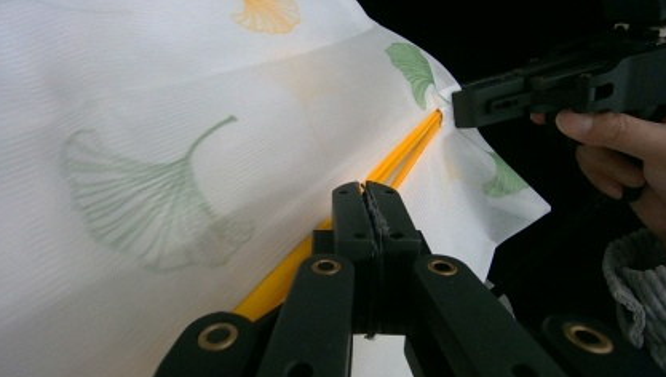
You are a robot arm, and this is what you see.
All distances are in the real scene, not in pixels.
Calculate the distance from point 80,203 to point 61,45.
5.2 centimetres.
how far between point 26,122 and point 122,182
2.7 centimetres.
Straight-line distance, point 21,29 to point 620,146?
27.1 centimetres.
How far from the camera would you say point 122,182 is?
9.8 centimetres.
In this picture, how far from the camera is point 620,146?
19.5 centimetres.
